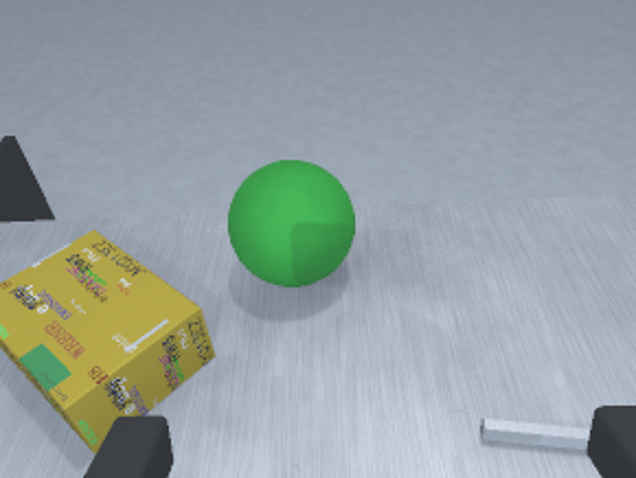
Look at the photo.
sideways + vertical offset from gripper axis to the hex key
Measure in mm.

90mm right, 72mm down.

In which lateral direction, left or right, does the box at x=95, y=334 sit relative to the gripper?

Left.

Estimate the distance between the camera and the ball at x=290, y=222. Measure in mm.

249mm.

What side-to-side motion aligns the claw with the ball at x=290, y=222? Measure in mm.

27mm left.

